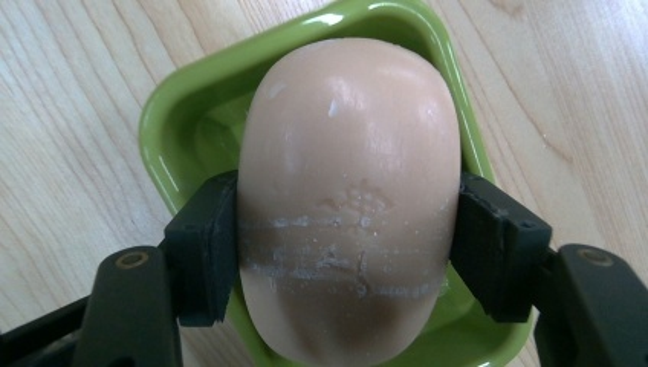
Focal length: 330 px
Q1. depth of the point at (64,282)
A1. Approximately 5.2 inches.

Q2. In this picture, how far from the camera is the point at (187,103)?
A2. Approximately 3.8 inches.

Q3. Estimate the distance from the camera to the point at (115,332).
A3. Approximately 2.0 inches.

